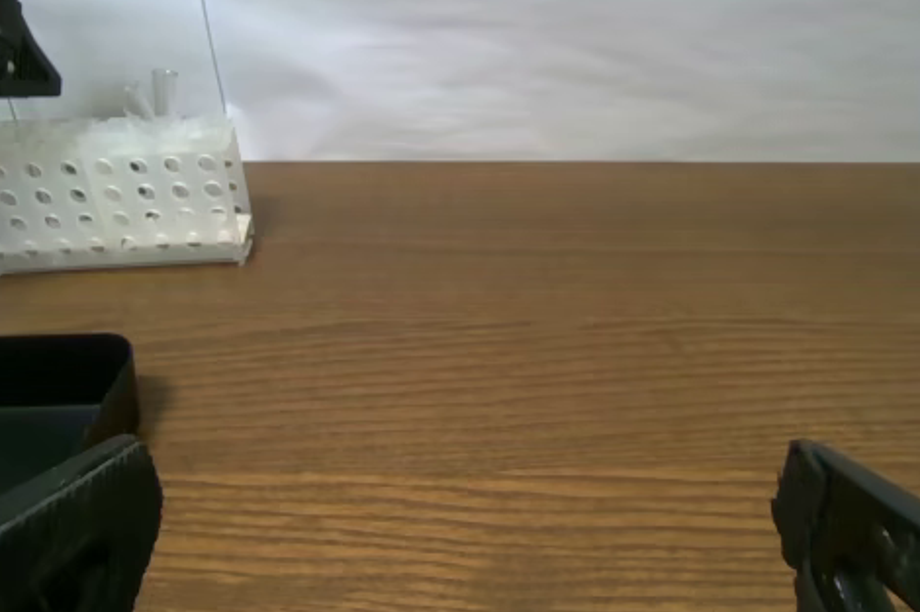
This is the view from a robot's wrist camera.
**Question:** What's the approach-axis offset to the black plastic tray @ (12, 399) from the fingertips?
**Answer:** Roughly 18.9 cm ahead of the tips.

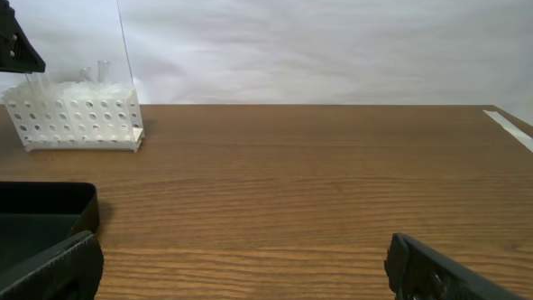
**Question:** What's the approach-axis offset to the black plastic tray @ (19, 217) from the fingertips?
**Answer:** Roughly 18.9 cm ahead of the tips.

